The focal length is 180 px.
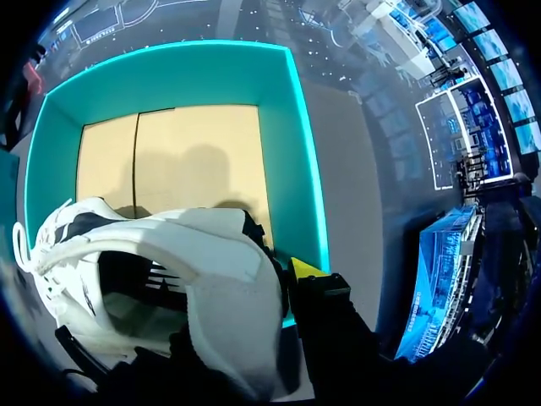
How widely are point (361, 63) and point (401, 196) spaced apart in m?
0.453

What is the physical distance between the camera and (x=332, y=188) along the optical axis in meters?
0.329

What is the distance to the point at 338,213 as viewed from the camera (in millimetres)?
328

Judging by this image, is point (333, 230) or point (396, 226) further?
point (396, 226)

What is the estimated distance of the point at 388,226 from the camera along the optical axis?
0.382 m

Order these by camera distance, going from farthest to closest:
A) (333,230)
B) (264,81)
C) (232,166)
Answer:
1. (333,230)
2. (232,166)
3. (264,81)

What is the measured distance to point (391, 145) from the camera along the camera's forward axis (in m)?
0.418

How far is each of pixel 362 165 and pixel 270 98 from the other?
0.252 m

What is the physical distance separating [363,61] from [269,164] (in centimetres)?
56.1

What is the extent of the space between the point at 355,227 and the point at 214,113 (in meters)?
0.341

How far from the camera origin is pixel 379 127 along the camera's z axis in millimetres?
407

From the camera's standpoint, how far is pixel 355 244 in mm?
335

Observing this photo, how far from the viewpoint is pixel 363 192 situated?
0.356 meters

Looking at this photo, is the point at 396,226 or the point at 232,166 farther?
the point at 396,226

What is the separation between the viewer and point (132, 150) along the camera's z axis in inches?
8.37

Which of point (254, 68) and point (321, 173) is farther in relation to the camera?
point (321, 173)

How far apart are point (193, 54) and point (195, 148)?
14.2cm

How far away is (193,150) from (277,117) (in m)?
0.136

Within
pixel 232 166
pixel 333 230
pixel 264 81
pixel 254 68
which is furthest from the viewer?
pixel 333 230

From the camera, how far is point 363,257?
34.1cm

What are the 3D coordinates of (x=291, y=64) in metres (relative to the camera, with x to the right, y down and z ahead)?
(0.019, -0.148, 0.164)

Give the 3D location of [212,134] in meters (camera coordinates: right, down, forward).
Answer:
(-0.097, -0.094, 0.259)

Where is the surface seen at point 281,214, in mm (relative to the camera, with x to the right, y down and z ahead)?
(10, 25, 231)
